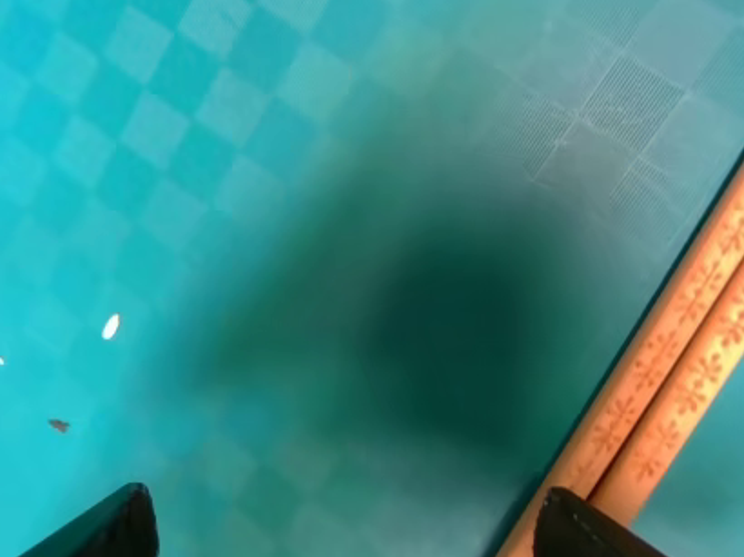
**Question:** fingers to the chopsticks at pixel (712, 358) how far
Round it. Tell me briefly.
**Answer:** Something like 7 cm.

